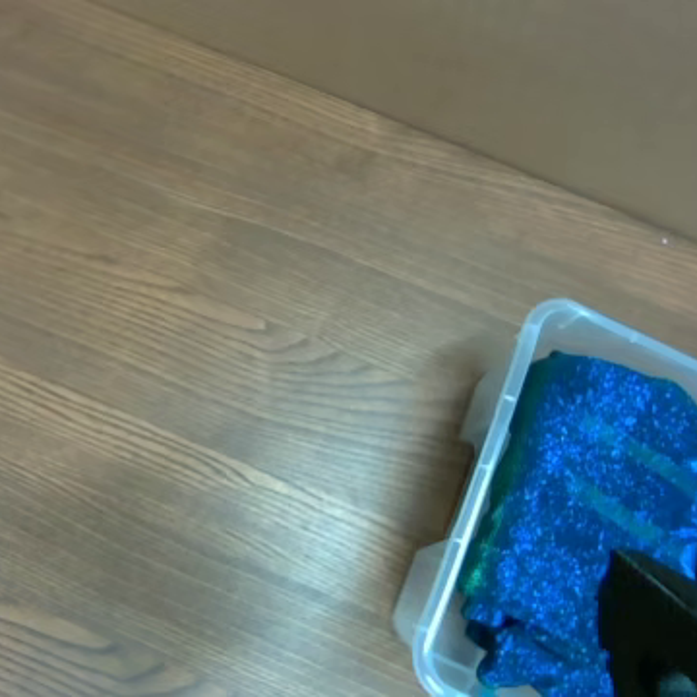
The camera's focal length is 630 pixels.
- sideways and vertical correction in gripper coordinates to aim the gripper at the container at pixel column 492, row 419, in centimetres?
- Right 13.6 cm and down 15.7 cm
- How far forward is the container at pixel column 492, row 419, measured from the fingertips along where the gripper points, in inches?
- 11.5 in
